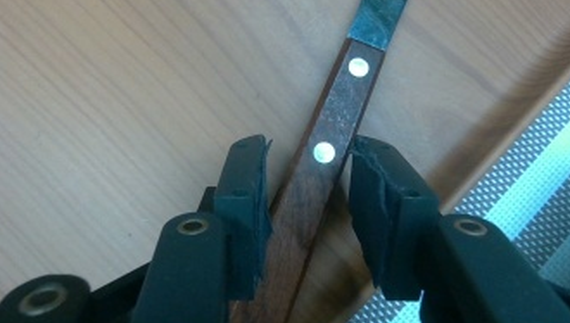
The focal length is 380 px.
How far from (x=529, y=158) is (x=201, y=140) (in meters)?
0.10

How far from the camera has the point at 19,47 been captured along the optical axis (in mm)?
117

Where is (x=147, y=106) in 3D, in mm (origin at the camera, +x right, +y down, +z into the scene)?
(-43, -17, 116)

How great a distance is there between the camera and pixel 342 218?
0.352 feet

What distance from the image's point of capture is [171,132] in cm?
11.5

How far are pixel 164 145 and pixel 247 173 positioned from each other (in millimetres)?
46

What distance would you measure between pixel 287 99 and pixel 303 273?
0.06 metres

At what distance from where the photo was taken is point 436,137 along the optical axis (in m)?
0.12

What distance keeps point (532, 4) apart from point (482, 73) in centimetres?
3.4

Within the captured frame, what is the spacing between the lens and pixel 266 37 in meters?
0.12

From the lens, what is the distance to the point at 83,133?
113 millimetres

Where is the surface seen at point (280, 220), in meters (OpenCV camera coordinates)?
(-0.001, 0.014, 0.090)

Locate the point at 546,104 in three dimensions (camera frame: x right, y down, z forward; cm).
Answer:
(8.2, -1.8, 11.8)

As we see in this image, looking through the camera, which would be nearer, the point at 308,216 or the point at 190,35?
the point at 308,216

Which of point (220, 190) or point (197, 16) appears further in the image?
point (197, 16)

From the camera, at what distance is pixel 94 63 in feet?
0.39

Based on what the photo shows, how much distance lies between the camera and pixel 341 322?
109 millimetres

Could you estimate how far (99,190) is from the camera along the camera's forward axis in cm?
11.0

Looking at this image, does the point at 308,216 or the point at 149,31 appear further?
the point at 149,31

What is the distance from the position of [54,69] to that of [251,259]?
92 millimetres

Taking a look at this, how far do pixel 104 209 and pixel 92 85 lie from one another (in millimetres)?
39
